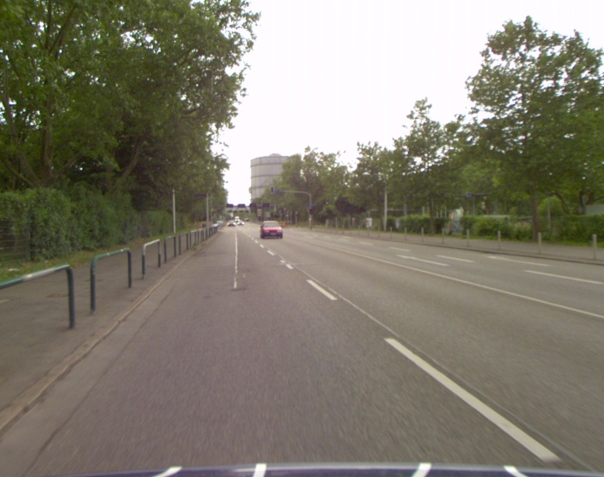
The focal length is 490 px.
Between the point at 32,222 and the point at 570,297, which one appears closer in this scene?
the point at 570,297

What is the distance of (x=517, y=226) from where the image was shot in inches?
1246

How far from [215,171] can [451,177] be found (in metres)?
23.2

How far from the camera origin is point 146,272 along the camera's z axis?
14.5 meters

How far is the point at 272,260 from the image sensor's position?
19197mm

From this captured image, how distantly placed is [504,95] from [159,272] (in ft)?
67.5

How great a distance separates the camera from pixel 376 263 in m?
17.5

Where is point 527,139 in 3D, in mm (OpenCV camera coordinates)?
(12316, -5506, 27966)

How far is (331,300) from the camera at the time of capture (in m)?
9.85

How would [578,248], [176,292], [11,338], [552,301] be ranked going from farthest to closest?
[578,248] > [176,292] > [552,301] > [11,338]

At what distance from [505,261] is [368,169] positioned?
34.2m

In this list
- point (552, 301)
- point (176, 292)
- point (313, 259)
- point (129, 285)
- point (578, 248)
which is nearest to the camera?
point (552, 301)

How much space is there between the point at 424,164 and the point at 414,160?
1064mm

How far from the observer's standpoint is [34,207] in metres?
14.9

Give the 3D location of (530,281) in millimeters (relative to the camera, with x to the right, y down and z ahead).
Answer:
(5818, 1088, 13205)

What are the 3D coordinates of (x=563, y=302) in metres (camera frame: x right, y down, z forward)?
(4.91, 1.21, 9.78)

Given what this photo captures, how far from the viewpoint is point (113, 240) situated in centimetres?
2158

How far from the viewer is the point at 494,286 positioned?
11733 mm

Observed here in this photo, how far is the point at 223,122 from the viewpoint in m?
27.8

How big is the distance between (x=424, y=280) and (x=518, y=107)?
19616 mm

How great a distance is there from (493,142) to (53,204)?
72.9ft

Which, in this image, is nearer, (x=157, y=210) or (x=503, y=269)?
(x=503, y=269)

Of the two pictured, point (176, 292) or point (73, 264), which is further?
point (73, 264)
